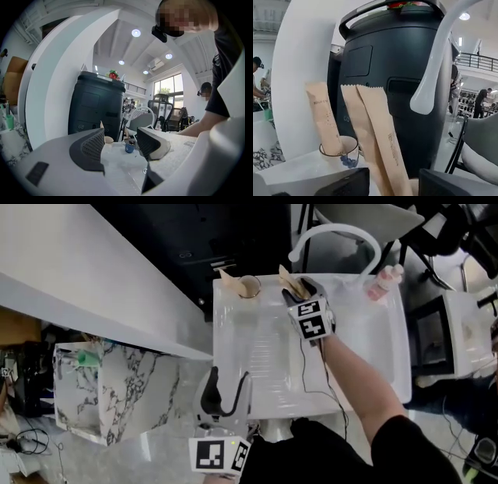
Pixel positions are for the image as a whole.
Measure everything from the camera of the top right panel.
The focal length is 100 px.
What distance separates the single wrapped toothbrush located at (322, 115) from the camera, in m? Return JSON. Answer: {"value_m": 0.187}
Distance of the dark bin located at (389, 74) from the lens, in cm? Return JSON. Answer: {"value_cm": 33.2}
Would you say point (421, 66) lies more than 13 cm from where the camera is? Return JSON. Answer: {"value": true}
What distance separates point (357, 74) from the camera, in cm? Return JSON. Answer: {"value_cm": 41.5}
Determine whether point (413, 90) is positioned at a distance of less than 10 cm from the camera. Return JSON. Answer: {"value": false}
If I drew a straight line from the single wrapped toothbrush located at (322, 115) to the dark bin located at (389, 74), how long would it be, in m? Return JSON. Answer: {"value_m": 0.237}
